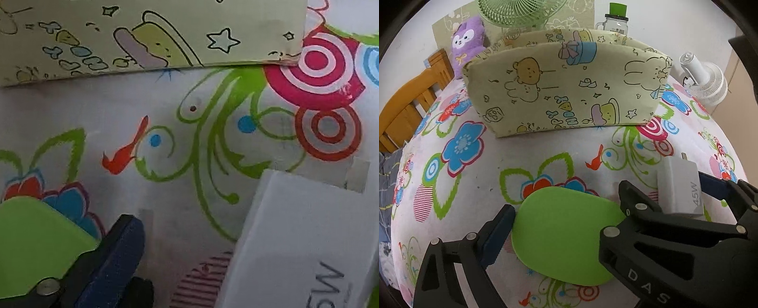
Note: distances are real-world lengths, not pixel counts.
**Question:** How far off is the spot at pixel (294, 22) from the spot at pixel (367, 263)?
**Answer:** 9 centimeters

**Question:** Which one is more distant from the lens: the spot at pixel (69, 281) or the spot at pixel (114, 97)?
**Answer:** the spot at pixel (114, 97)

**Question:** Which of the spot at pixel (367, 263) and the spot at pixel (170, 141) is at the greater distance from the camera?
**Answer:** the spot at pixel (170, 141)

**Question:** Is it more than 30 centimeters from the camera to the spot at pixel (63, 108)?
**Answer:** no

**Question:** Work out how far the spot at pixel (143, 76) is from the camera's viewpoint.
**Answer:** 17 centimeters

